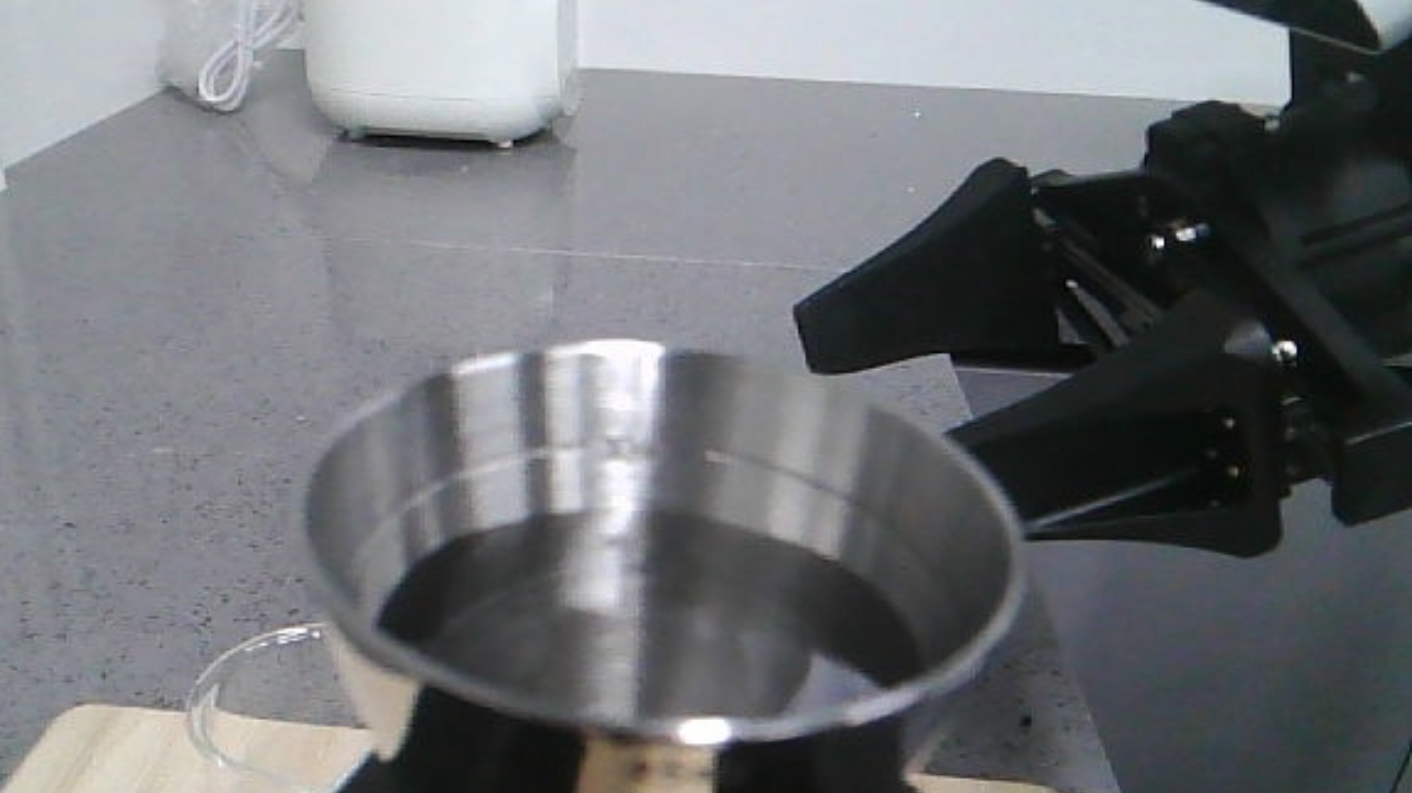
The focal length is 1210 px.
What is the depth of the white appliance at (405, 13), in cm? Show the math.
True size ≈ 18.9 cm
Opposite edges: (305, 13), (573, 13)
Apparent size = 573 - 305 = 268 px
Distance = focal length * true size / apparent size = 1210 * 18.9 / 268 = 85.3 cm
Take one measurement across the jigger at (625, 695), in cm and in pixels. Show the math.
True size ≈ 4.6 cm
Opposite edges: (392, 786), (1017, 544)
Apparent size = sqrt((1017 - 392)^2 + (786 - 544)^2) = 670 px
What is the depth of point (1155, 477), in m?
0.25
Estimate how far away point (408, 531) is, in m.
0.10
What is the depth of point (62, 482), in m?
0.46
